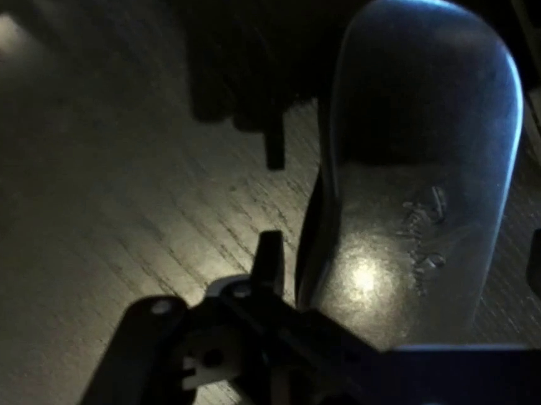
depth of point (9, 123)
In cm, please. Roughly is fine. 19 cm
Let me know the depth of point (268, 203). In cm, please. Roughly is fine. 20 cm
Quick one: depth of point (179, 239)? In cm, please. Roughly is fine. 21 cm
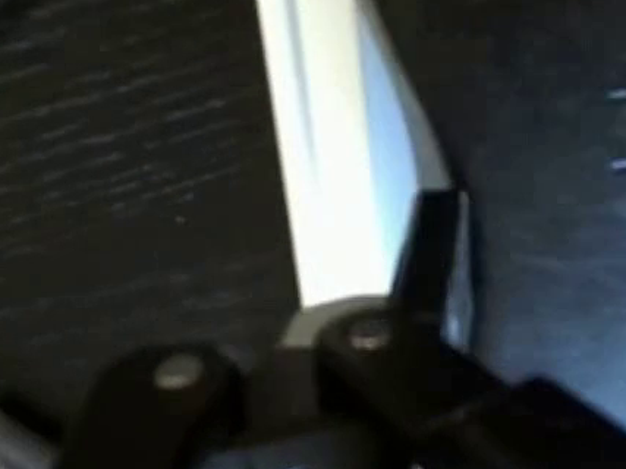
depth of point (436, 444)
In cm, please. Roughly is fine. 10 cm
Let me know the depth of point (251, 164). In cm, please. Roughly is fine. 23 cm
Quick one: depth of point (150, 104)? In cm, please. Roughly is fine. 22 cm
